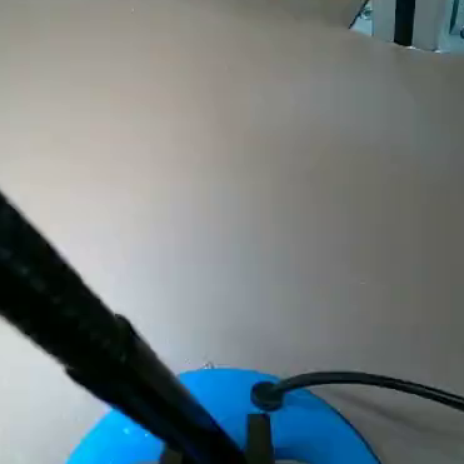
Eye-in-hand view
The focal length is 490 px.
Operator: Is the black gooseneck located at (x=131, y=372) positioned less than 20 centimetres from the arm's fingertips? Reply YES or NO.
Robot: YES
